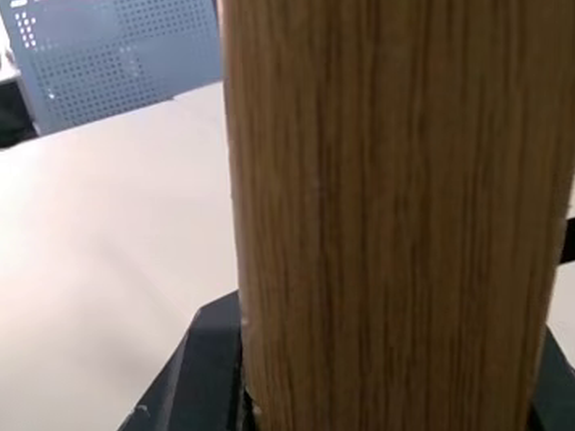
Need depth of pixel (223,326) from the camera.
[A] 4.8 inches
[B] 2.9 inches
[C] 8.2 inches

[B] 2.9 inches

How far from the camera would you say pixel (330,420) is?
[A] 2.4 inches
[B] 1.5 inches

[A] 2.4 inches

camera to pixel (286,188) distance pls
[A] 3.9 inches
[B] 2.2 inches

[B] 2.2 inches

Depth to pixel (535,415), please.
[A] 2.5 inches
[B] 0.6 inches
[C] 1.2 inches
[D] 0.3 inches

[A] 2.5 inches

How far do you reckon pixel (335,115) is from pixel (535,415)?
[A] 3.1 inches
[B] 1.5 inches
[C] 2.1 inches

[B] 1.5 inches

